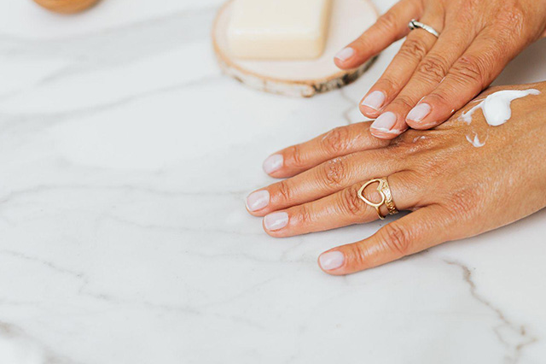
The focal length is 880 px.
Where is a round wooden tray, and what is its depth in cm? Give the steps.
Pixel: (302, 71)
Opposite edges: (225, 73), (375, 20)
Size in the image = √((375 - 225)² + (73 - 20)²) = 159 px
Physical size ≈ 8.7 cm
Distance = focal length × physical size / size in the image = 880 × 8.7 / 159 = 48.2 cm
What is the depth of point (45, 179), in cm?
43.2
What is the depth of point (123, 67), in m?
0.497
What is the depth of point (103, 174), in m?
0.433
